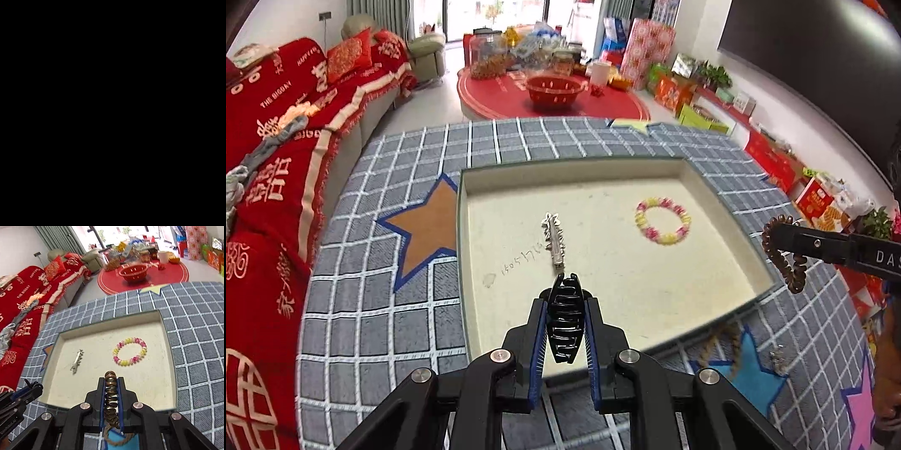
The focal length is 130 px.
I want to know how far the spot at pixel (131, 349) is from the silver hair pin seen at (76, 362). No need to be exact.
around 13 centimeters
Find the distance between the spot at pixel (115, 259) and the camera. No need to be exact.
around 97 centimeters
So how much further back is the spot at pixel (189, 290) than the shallow cream-lined tray seen at (169, 353), then? No need to be exact.
around 11 centimeters
Ranking the spot at pixel (62, 270) and the spot at pixel (130, 330) by distance from the camera, which comes out farther?
the spot at pixel (62, 270)
Give me the depth of the silver hair pin seen at (76, 362). No need to be exact.
around 29 centimeters
